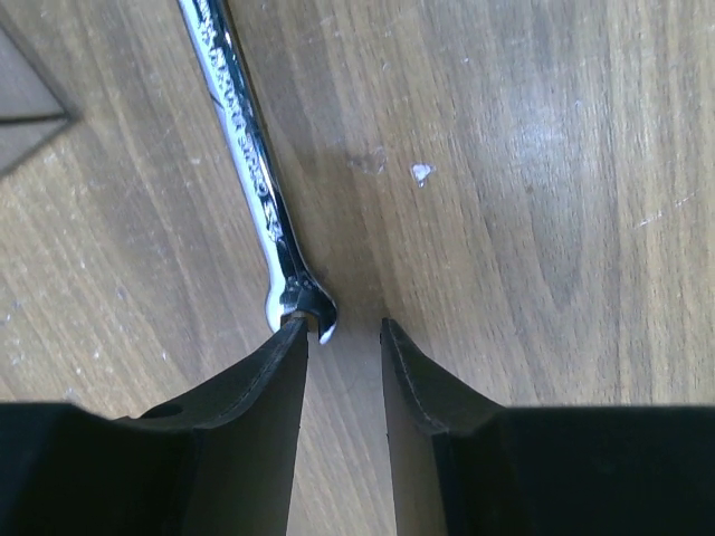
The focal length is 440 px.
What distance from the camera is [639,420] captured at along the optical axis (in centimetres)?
3.2

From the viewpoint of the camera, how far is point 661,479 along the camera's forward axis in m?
0.03

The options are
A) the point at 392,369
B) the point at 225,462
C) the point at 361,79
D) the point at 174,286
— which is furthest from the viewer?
the point at 174,286

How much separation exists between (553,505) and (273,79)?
12.8cm

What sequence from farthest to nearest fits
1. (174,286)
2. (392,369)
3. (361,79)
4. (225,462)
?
(174,286) > (361,79) > (392,369) > (225,462)

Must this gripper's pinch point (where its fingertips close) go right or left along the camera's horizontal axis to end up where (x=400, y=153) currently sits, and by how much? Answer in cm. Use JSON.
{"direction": "right", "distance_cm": 1.8}

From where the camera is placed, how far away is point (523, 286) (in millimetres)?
143

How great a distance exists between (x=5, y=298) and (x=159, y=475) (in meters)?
0.16

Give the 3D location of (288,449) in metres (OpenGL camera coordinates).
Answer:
(-0.019, -0.046, -0.113)

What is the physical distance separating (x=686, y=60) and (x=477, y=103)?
0.183 ft

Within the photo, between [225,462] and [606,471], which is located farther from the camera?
[225,462]

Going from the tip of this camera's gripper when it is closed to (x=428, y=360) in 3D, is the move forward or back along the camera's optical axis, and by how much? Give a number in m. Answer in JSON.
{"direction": "back", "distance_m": 0.046}

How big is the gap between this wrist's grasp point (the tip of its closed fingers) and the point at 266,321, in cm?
2.8

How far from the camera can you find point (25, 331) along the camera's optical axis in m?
0.17

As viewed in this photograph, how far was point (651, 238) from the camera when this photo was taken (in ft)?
0.44

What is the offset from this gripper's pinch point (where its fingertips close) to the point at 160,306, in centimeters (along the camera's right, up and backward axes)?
(-6.6, 0.7, -0.8)

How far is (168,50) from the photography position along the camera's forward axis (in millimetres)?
126

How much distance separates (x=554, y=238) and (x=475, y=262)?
2.5 cm

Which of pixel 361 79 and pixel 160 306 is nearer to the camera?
pixel 361 79

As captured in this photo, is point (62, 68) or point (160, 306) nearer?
point (62, 68)

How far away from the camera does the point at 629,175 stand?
0.13 m

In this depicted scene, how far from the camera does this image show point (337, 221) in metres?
0.14

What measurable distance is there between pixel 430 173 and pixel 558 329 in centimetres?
6.9

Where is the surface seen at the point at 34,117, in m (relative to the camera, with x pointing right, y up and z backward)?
(-0.103, 0.049, -0.136)

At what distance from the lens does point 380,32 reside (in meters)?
0.12

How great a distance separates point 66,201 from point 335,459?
0.14 metres

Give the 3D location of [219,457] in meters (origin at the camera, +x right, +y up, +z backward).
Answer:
(-0.020, -0.026, -0.061)
